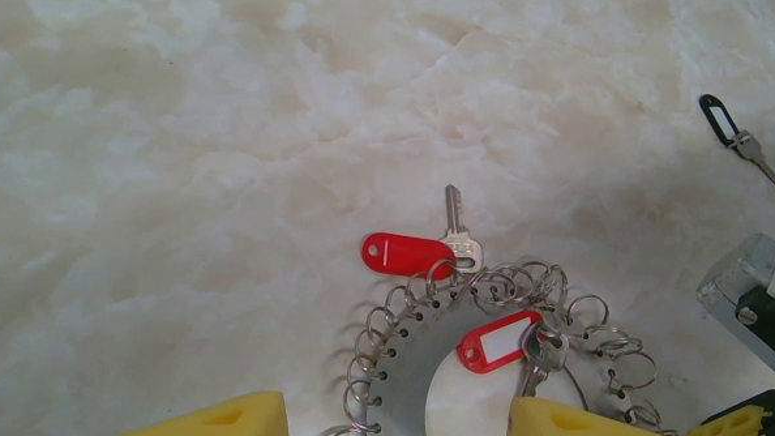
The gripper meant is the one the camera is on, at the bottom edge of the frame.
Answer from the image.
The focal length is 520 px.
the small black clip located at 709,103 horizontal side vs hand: right
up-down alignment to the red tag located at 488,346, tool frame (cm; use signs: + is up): -8.7
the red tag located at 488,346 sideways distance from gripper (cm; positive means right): 4.4
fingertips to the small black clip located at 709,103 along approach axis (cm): 32.2
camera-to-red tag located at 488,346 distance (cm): 25.0
